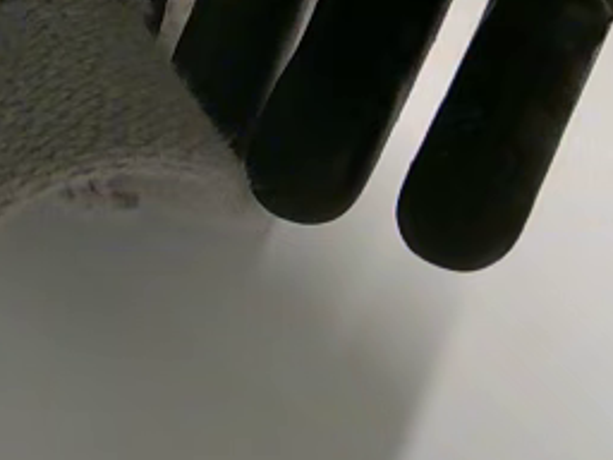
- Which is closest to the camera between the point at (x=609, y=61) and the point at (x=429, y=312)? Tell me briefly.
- Looks like the point at (x=429, y=312).
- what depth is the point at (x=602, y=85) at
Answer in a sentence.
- The camera is 35.5cm from the point at (x=602, y=85).
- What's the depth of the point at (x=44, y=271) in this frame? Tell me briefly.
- Roughly 17.4cm.
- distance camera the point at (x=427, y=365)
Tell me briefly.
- 20.7cm.
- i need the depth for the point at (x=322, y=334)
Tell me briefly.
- Somewhere near 19.8cm.
